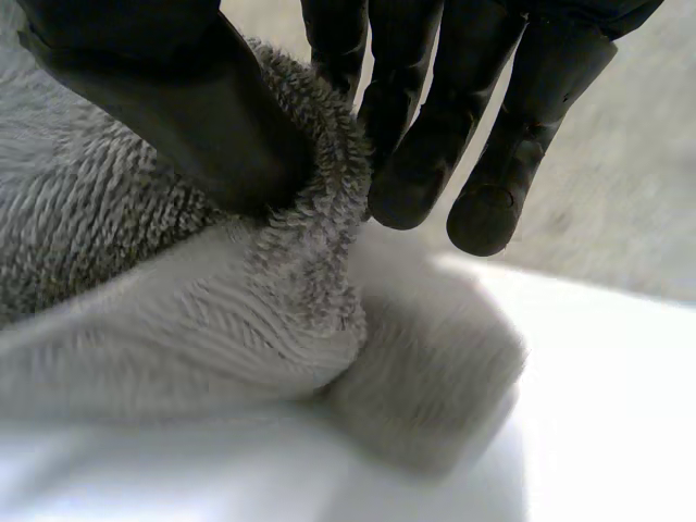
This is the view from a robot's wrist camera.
Query: I need the actual distance from the point at <569, 176> to the point at <645, 186>, not the on-screen one.
Result: 8.1 centimetres
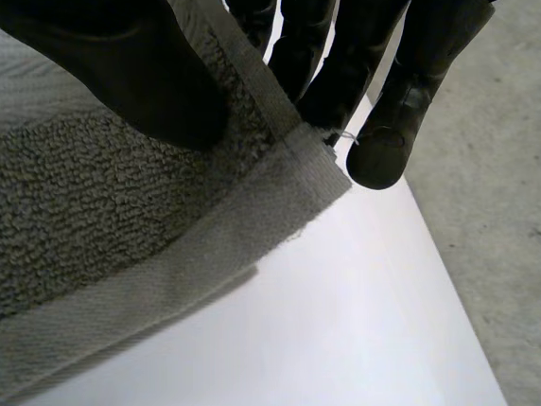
Query: I need the actual distance from the point at <511, 220> to the point at <455, 287>, not the on-screen one.
Result: 10.8 centimetres
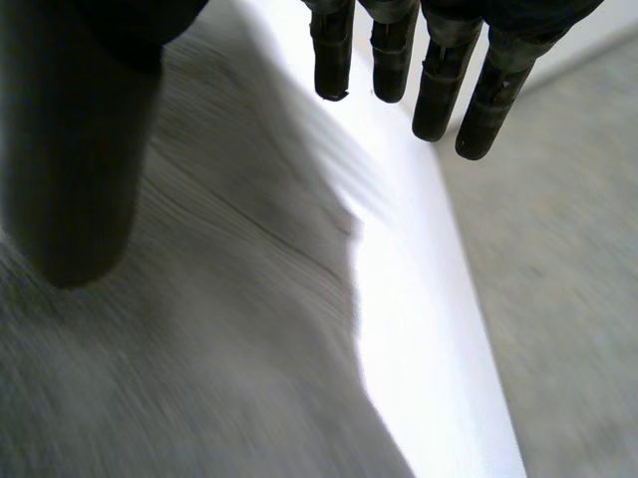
Query: I need the actual distance from the point at <424, 232> to the point at <496, 400>, not the on-screen one.
Result: 25.8 centimetres
